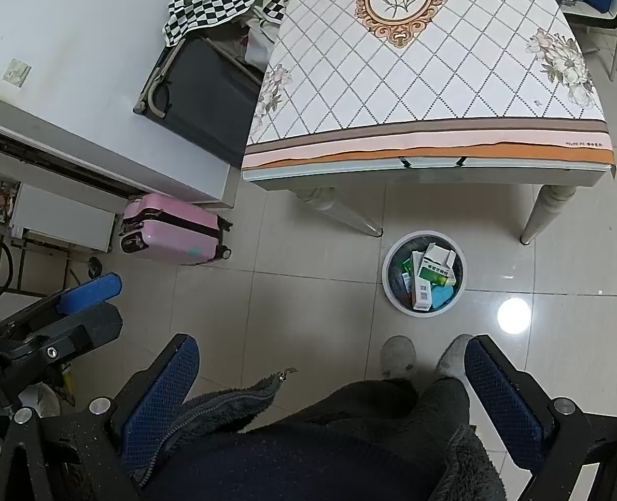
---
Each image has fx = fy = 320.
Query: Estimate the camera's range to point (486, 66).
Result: 411 millimeters
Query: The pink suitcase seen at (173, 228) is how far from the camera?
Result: 1268 millimeters
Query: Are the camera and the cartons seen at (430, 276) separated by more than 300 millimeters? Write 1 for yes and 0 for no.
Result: 1
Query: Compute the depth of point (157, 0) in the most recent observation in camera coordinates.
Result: 955 millimeters
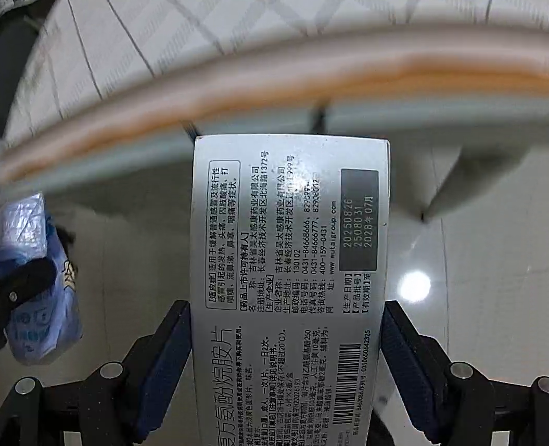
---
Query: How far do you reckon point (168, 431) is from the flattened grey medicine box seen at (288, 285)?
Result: 1149 millimeters
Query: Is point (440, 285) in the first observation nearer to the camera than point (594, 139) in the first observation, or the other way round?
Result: point (594, 139) in the first observation
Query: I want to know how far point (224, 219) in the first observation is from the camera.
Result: 1575 millimeters
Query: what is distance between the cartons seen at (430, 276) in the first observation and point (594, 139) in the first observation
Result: 591 millimeters
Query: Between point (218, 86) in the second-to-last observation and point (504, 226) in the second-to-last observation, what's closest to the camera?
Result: point (504, 226) in the second-to-last observation
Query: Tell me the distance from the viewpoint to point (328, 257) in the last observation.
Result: 99 millimeters
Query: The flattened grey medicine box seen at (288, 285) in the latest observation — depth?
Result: 99 millimeters
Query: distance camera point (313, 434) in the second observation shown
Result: 99 millimeters
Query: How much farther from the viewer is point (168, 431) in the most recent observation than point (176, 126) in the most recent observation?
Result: 698 millimeters
